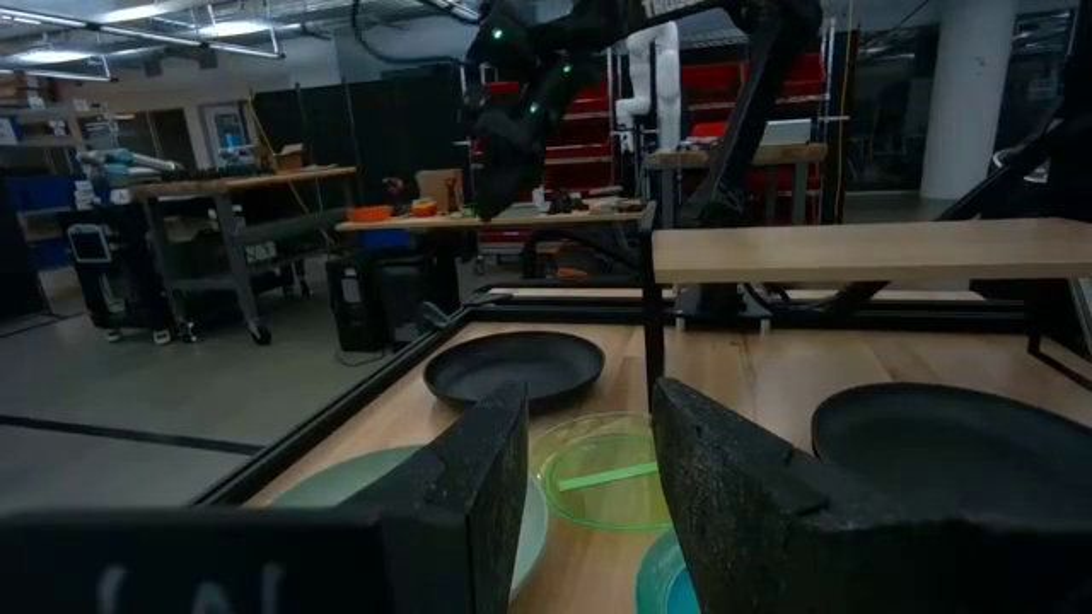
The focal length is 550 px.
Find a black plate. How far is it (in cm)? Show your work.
Pixel: (551, 360)
Endpoints: (427, 365), (599, 374)
Apparent size = √((599 - 427)² + (374 - 365)²) = 172 px
Physical size ≈ 20.1 cm
Depth = focal length × physical size / apparent size = 550 × 20.1 / 172 = 64.3 cm
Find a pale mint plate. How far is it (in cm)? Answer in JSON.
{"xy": [335, 483], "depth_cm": 41.2}
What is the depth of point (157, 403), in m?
2.649
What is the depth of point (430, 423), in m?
0.539
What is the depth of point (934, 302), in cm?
71.5
